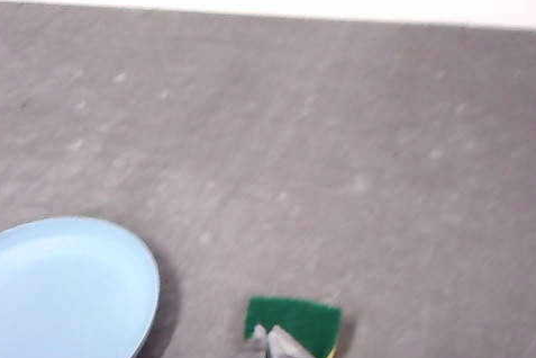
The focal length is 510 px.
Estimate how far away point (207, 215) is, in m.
0.484
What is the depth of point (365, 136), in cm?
54.4
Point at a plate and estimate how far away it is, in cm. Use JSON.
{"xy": [30, 323], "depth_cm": 40.5}
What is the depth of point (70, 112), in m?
0.632
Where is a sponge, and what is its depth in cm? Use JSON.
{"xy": [310, 321], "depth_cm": 35.0}
